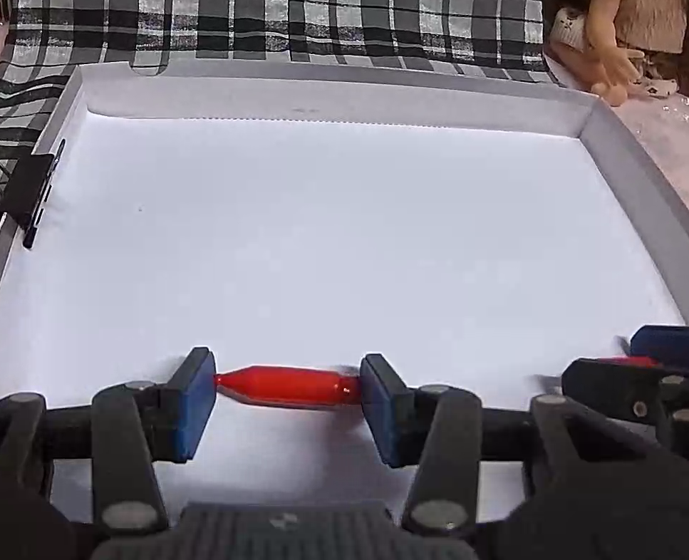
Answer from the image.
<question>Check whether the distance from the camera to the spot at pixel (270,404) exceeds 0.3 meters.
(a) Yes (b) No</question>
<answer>b</answer>
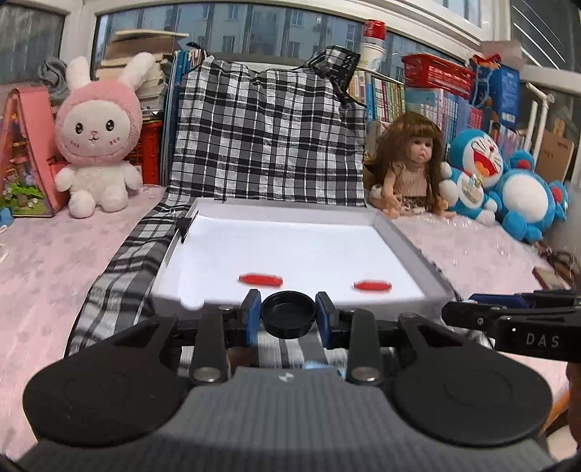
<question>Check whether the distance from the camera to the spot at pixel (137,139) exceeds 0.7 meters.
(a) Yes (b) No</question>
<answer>b</answer>
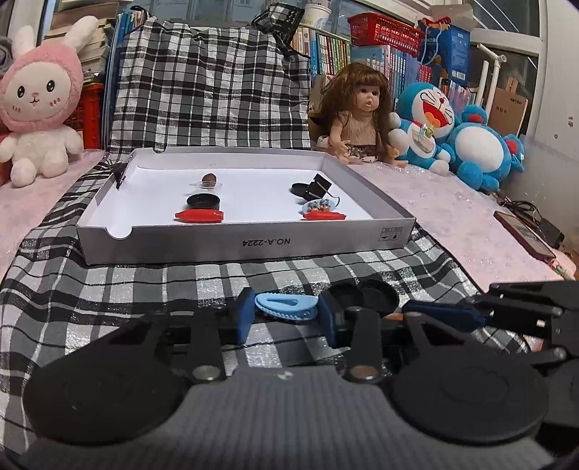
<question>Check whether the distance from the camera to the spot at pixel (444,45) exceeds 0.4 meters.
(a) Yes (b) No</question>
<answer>a</answer>
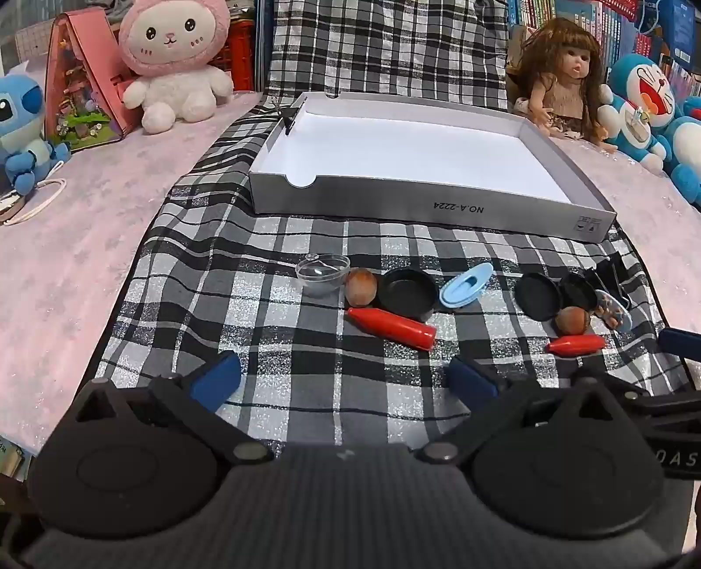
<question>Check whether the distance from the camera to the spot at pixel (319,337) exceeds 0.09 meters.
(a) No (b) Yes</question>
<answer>b</answer>
